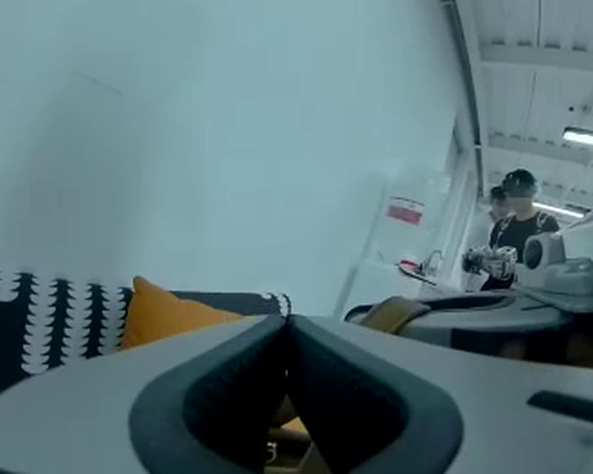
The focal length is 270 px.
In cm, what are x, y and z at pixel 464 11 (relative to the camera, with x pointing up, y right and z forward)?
(164.6, 132.2, 144.3)

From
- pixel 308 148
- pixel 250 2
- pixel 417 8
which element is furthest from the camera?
pixel 417 8

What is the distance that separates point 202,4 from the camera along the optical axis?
0.446 metres

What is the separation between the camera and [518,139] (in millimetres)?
3286

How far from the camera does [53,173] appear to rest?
1.229 ft

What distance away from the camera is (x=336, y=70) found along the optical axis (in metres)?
0.854

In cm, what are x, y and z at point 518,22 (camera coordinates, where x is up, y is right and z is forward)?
(168.7, 191.0, 146.7)

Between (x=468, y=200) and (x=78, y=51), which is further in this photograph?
(x=468, y=200)

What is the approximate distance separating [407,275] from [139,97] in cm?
120.6

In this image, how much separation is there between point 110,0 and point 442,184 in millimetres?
1446

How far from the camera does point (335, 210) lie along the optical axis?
43.82 inches

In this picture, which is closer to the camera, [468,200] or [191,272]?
[191,272]

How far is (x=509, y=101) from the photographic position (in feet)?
8.397

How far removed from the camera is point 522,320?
0.361 ft

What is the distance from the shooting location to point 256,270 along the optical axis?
2.843 feet

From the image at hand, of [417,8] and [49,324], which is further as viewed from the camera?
[417,8]

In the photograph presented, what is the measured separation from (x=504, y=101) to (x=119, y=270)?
156.15 inches

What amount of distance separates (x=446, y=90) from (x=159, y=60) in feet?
7.542

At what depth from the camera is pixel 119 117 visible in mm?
429

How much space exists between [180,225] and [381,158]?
1051 millimetres

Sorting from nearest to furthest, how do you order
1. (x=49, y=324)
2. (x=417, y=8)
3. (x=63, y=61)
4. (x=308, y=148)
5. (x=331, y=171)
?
1. (x=63, y=61)
2. (x=49, y=324)
3. (x=308, y=148)
4. (x=331, y=171)
5. (x=417, y=8)

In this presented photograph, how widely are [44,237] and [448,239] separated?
441.0 centimetres

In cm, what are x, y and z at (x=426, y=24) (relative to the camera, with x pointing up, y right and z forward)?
(134.8, 88.0, 134.3)
